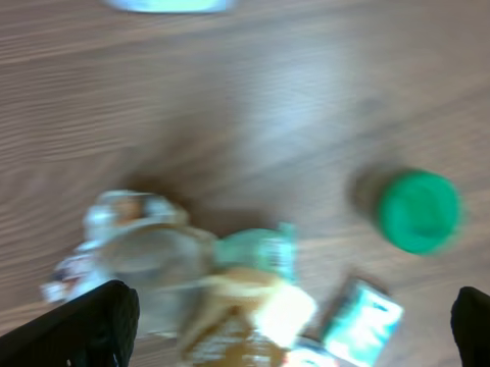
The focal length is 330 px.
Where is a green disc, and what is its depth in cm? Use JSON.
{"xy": [419, 208], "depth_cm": 25.5}
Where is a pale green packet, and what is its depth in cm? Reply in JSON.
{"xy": [257, 249], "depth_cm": 30.9}
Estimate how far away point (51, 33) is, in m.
0.280
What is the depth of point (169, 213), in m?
0.282
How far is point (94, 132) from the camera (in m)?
0.295
